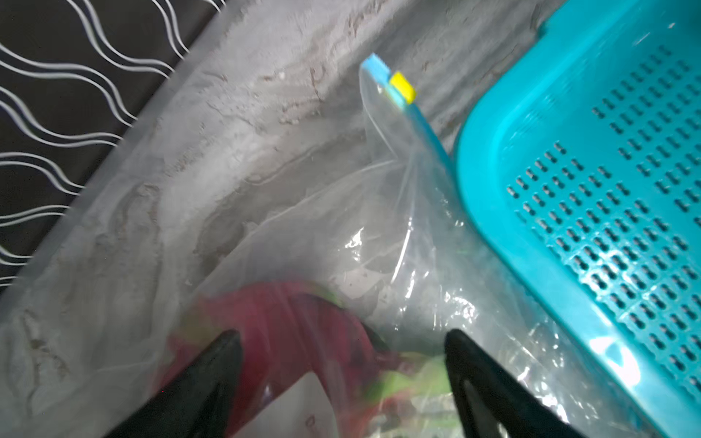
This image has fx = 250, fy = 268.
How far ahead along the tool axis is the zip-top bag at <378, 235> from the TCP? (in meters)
0.095 m.
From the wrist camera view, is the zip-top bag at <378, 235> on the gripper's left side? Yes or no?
No.
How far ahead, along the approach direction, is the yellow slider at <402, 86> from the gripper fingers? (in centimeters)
5.9 cm.
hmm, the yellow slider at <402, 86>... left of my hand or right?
Right.
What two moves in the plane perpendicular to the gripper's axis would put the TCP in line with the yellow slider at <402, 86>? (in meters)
0.025 m right and 0.084 m up.
